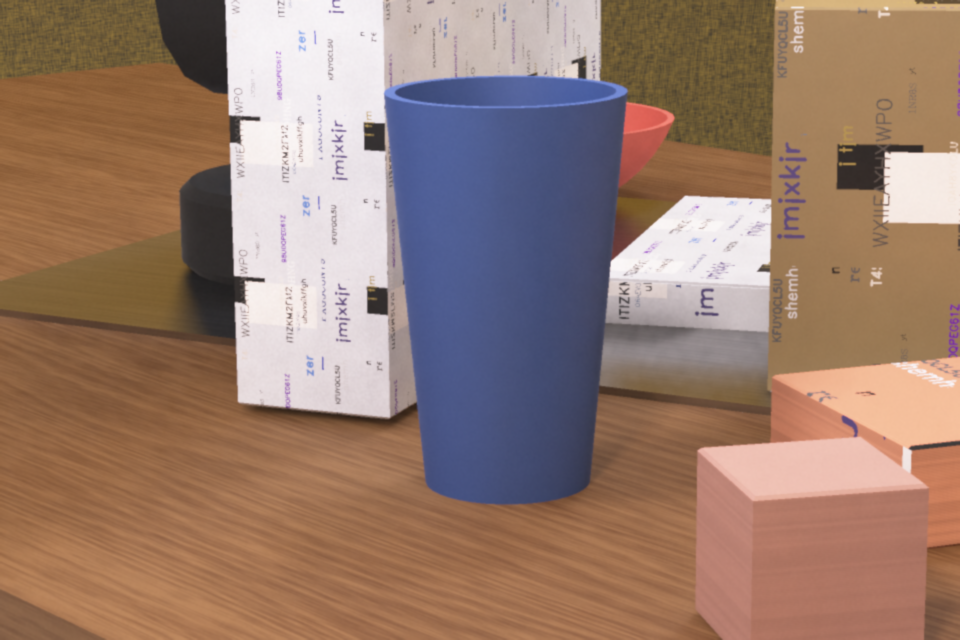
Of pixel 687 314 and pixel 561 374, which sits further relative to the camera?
pixel 687 314

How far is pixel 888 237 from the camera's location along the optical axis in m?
0.76

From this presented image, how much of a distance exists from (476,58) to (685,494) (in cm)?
18.3

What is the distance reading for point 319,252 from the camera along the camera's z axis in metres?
0.74

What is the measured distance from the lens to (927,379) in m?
0.69

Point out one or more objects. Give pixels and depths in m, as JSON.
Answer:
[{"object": "block", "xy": [810, 542], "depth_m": 0.540}]

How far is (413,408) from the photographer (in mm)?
769

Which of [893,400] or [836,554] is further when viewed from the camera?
[893,400]

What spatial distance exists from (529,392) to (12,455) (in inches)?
6.51

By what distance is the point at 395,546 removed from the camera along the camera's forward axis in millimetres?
634

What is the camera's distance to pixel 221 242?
0.93 metres

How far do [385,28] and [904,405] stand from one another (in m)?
0.19

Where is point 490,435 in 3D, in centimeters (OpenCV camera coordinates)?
(0.3, 3.2, 66.3)

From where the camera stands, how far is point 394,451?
28.41 inches

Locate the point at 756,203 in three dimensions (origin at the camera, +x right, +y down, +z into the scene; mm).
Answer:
(115, -49, 1011)

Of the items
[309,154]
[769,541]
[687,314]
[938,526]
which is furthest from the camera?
[687,314]

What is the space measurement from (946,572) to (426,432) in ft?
0.50

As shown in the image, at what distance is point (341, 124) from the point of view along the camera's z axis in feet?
2.40
